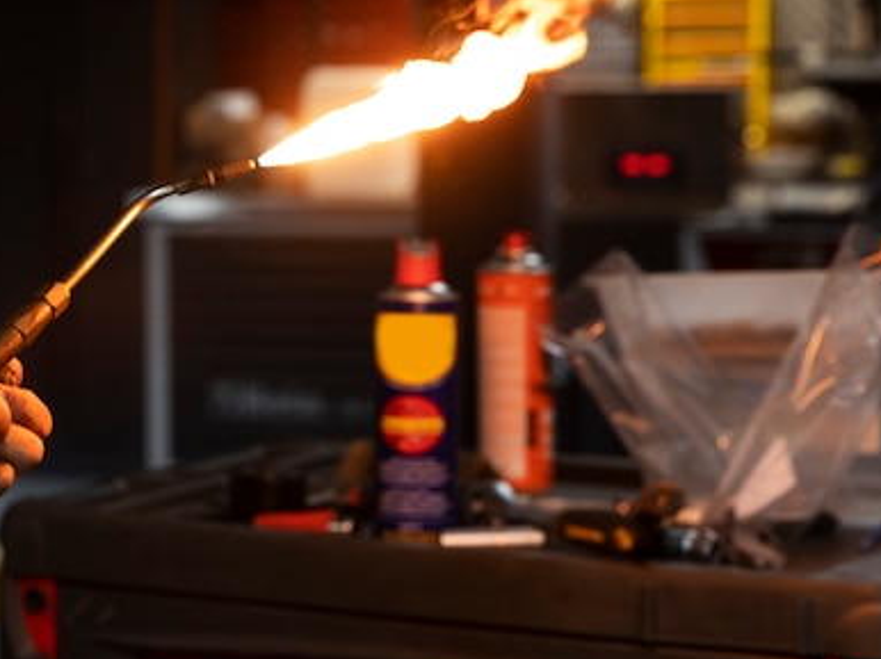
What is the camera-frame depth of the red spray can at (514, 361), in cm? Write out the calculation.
Opposite edges: (513, 230), (516, 488)
Real span parallel to the image plane ≈ 27.4 cm
Span in pixels = √((516 - 513)² + (488 - 230)²) = 258 px
Focal length ≈ 2160 px
Depth = focal length × real span / span in pixels = 2160 × 27.4 / 258 = 229.4 cm
